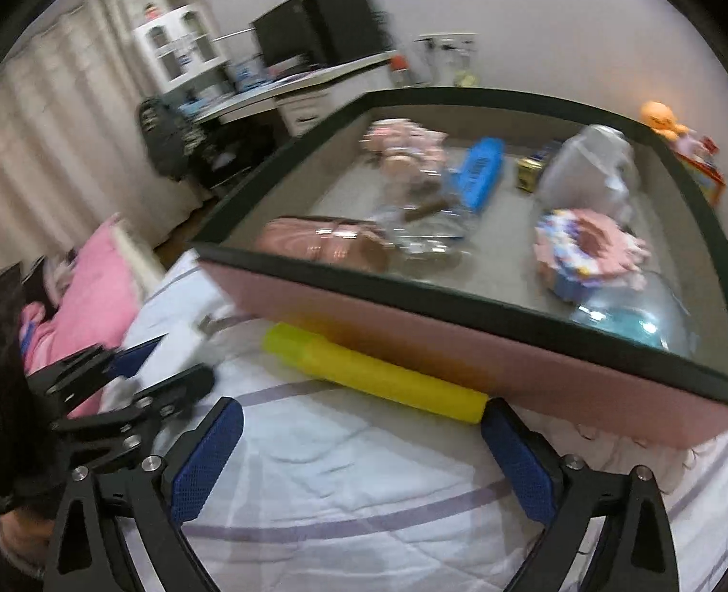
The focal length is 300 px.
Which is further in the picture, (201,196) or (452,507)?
(201,196)

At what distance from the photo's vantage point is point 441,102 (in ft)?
0.73

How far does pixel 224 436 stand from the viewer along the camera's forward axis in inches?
3.44

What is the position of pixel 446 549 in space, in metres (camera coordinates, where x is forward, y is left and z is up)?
(0.075, -0.031, -0.091)

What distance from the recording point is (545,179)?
5.66 inches

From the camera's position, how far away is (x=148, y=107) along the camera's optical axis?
108.4 centimetres

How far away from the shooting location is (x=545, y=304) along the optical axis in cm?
12.2

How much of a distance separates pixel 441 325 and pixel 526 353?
27 millimetres

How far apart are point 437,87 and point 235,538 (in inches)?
13.64

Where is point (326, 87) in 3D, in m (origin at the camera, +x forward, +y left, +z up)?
(0.866, 0.128, 0.754)

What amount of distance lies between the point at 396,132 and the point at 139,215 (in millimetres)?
2471

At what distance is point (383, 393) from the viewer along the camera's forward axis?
0.359ft

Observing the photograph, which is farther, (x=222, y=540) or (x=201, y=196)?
(x=201, y=196)

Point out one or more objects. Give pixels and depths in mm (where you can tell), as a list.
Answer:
- pink brick model (586, 259): 103 mm
- pink pillow (98, 287)
- pink box (462, 345): 88 mm

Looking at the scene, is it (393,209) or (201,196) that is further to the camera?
(201,196)

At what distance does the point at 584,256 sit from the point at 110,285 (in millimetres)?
990

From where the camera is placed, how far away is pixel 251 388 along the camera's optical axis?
0.14 m

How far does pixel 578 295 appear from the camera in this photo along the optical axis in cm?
10.6
